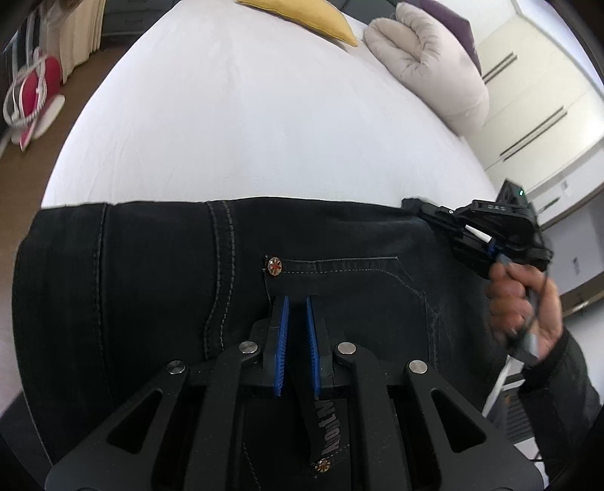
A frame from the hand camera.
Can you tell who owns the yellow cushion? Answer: No, I can't tell.
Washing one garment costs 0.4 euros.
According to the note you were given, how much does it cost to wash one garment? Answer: 0.4 euros
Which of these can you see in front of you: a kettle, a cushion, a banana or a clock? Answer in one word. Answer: Cushion
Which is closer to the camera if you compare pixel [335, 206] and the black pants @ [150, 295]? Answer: the black pants @ [150, 295]
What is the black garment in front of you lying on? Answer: The black garment is lying on a white-covered surface.
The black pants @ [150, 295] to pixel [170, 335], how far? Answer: Around 21 mm, point to point.
